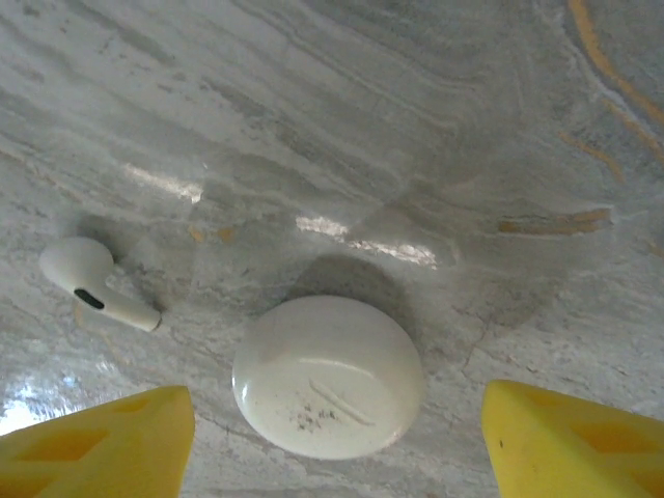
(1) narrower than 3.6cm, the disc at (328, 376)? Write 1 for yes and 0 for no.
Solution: 0
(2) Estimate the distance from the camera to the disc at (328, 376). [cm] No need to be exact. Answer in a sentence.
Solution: It's about 9cm away.
